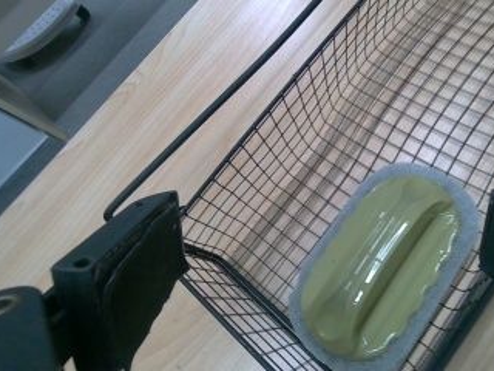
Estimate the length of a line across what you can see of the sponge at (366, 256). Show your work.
True size ≈ 7.5 cm
Endpoints: (328, 231), (437, 304)
Size in pixels = √((437 − 328)² + (304 − 231)²) = 131 px
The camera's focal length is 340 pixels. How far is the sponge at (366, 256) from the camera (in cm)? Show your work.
Distance = focal length × true size ÷ size in pixels = 340 × 7.5 ÷ 131 = 19.5 cm
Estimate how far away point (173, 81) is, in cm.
35.0
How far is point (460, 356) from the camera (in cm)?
19.5
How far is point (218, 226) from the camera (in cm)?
26.8
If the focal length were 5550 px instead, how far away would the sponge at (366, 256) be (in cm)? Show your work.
Distance = focal length × true size ÷ size in pixels = 5550 × 7.5 ÷ 131 = 317.7 cm
